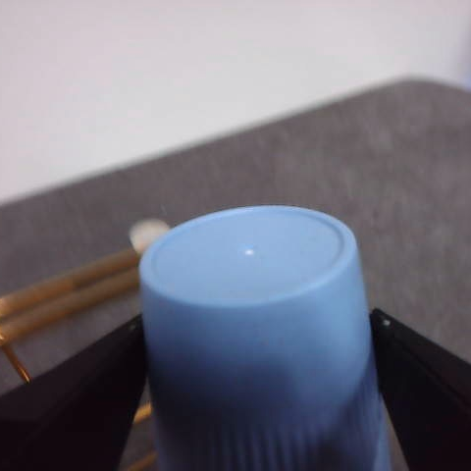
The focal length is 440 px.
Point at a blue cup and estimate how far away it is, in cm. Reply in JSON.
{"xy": [263, 382], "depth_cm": 9.3}
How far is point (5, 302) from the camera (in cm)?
40.6
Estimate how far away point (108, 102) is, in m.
0.55
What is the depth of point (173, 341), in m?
0.10
